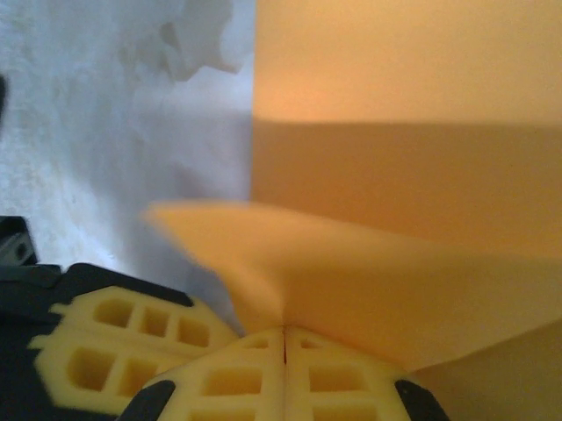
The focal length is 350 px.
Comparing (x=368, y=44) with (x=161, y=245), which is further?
(x=161, y=245)

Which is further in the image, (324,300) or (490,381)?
(324,300)

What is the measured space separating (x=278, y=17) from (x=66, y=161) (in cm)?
18.7

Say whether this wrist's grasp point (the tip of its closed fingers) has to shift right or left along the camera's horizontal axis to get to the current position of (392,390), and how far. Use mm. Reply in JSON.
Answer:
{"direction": "right", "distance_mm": 19}

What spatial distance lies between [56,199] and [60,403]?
0.210m

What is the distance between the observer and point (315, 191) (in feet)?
0.284

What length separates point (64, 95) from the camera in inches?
7.93

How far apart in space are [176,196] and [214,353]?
7.3 cm

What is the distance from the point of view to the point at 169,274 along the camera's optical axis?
145mm

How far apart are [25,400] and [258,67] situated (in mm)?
94

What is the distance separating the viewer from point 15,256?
120mm

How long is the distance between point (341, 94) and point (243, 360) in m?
0.062

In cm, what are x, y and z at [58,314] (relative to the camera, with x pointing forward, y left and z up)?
(9.1, 5.9, -2.7)

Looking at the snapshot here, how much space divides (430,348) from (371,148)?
0.043 m

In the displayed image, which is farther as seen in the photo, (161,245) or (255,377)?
(161,245)

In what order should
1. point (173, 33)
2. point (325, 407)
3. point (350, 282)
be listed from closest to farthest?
point (325, 407) → point (350, 282) → point (173, 33)

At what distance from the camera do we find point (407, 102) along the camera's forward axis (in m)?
0.068

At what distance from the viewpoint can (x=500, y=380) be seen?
2.48 inches

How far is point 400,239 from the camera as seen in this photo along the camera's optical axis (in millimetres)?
70

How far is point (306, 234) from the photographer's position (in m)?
0.087

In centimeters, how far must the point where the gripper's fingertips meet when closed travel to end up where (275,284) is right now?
1.6

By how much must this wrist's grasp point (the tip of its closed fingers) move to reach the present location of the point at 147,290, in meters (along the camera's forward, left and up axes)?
(0.020, 0.045, 0.010)

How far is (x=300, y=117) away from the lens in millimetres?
87

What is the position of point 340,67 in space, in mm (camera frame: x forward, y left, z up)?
(77, -13, 33)

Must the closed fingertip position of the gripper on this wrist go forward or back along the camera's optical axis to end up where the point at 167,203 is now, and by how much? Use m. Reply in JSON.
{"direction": "forward", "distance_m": 0.045}

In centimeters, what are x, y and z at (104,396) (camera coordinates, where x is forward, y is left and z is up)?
(7.8, 4.0, -4.1)

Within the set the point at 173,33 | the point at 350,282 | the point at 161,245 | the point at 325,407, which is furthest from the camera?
the point at 161,245
